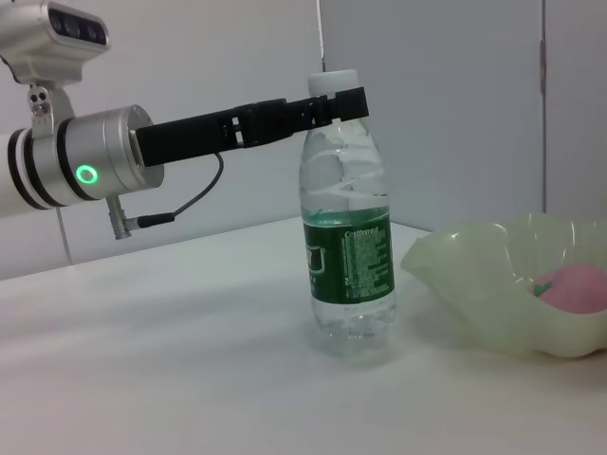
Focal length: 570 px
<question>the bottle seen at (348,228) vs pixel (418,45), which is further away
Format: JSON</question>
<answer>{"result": "pixel (418,45)"}</answer>
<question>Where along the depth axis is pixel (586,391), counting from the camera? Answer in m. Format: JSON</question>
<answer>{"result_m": 0.348}</answer>
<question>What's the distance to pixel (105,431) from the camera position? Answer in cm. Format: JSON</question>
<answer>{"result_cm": 35.6}</answer>
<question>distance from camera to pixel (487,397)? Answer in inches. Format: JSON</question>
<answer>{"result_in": 13.8}</answer>
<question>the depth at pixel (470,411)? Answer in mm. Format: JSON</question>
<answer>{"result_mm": 339}</answer>
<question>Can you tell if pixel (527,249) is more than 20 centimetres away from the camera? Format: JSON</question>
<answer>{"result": true}</answer>
